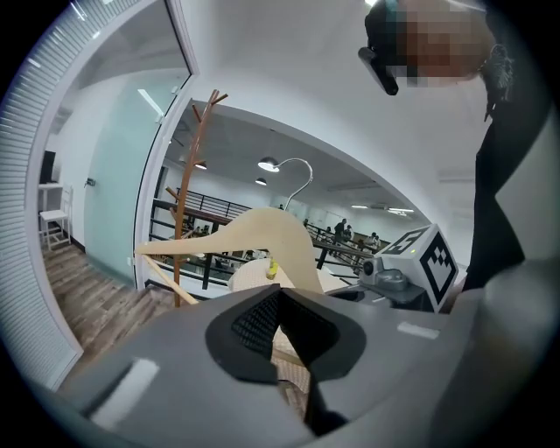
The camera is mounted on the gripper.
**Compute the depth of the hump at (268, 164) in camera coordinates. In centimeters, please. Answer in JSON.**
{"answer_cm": 292.3}

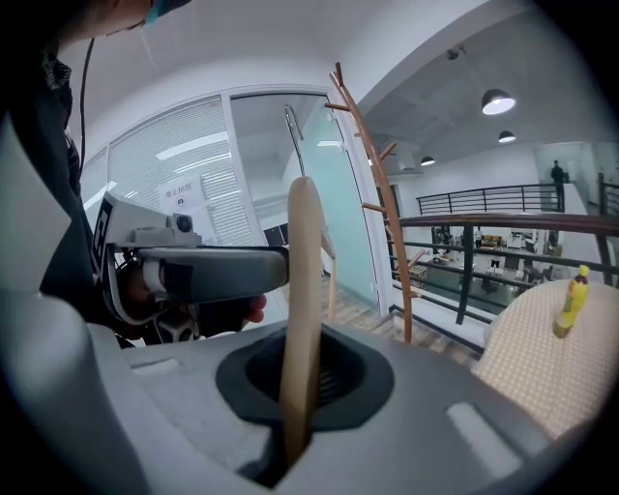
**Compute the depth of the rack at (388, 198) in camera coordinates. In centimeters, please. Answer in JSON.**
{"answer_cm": 44.1}

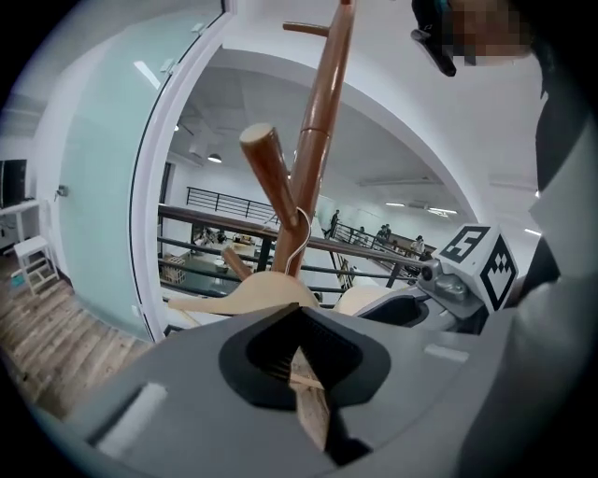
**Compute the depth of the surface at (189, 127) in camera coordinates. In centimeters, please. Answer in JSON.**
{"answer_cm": 257.2}

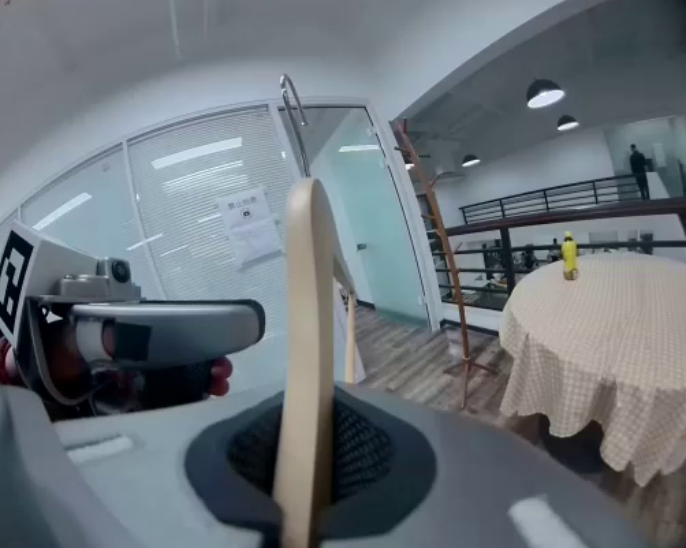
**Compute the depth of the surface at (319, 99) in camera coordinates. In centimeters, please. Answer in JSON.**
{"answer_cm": 149.9}

